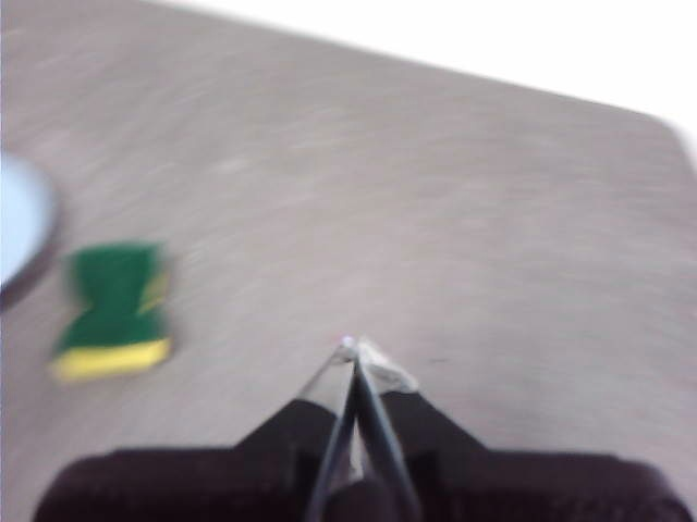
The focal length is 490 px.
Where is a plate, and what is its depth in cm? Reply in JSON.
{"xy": [20, 228], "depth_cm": 41.6}
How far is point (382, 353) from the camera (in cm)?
42.0
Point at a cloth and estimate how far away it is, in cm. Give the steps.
Position in the image: (114, 308)
Endpoints: (104, 244), (113, 375)
Apparent span = √((113 - 104)² + (375 - 244)²) = 131 px
Actual span ≈ 10.3 cm
Depth = focal length · actual span / apparent span = 490 · 10.3 / 131 = 38.5 cm
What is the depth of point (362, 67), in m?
0.727
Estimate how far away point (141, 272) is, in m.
0.388
